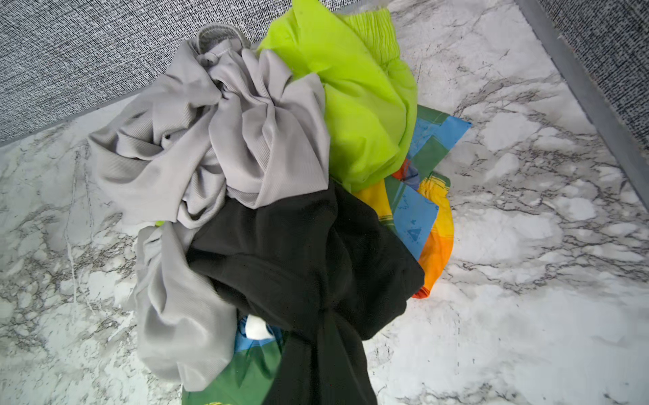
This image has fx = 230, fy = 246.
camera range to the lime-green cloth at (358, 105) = 0.180 m
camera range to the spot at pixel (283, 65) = 0.196 m
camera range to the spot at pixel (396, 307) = 0.189 m
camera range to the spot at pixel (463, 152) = 0.262 m
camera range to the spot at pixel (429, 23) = 0.324 m
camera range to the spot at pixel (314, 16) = 0.199 m
